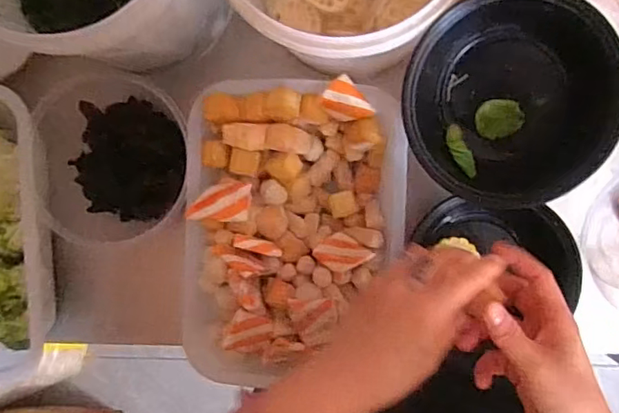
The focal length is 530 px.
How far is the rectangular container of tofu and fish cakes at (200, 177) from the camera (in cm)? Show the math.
Endpoints: (265, 78), (265, 386)
Physical size ≈ 30.5 cm
Apparent size = 386 - 78 = 308 px
Depth = focal length * physical size / apparent size = 530 * 30.5 / 308 = 52.5 cm
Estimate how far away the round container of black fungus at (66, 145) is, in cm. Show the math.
Endpoints: (104, 71), (104, 243)
Physical size ≈ 17.7 cm
Apparent size = 243 - 71 = 172 px
Depth = focal length * physical size / apparent size = 530 * 17.7 / 172 = 54.5 cm
